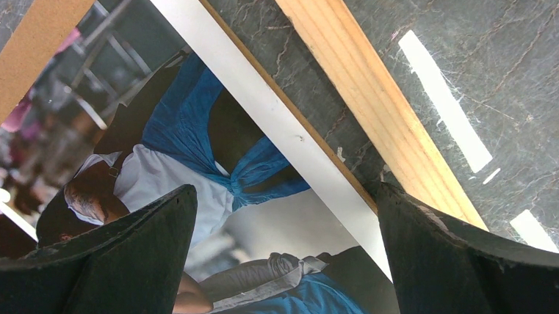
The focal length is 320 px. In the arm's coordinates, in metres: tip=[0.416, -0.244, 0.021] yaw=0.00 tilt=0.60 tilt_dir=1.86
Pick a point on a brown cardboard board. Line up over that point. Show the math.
Brown cardboard board: at (40, 48)
Spot straight below the gripper: (287, 186)
Error right in the picture ~ -0.119 m
Error up in the picture ~ 0.065 m
Picture right, in the arm's axes = (cos(yaw), sin(yaw)) = (cos(0.00), sin(0.00)) = (1.000, 0.000)
Picture up, in the arm's axes = (-sin(yaw), cos(yaw)) = (0.000, 1.000)
Move = error right * picture right + error up * picture up = -0.119 * (1.000, 0.000) + 0.065 * (0.000, 1.000) = (-0.119, 0.065) m
Goal = tip + move = (0.416, -0.244) + (-0.119, 0.065) = (0.297, -0.179) m
Distance to move = sqrt((-0.119)**2 + 0.065**2) = 0.136 m
Lined up before moving (within 0.02 m)? 0.136 >= 0.02, so no
